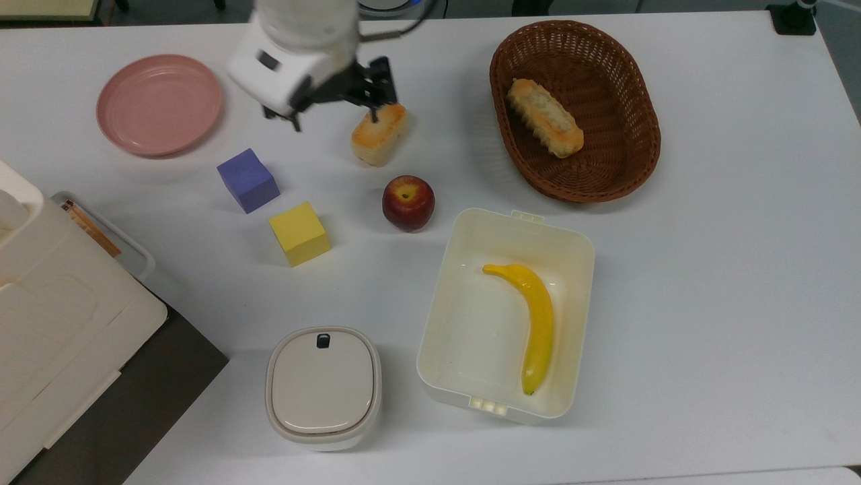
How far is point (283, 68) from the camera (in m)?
0.521
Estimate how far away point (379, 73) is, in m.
0.639
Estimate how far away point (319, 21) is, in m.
0.492
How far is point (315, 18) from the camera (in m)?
0.487
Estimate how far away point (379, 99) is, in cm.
68.7
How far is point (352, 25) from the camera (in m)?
0.530
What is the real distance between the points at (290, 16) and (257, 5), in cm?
4.3
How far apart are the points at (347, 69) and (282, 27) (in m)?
0.098
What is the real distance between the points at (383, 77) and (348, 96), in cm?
4.5
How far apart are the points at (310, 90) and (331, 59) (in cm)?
6.3
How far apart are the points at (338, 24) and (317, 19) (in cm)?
2.3
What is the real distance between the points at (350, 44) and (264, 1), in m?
0.098
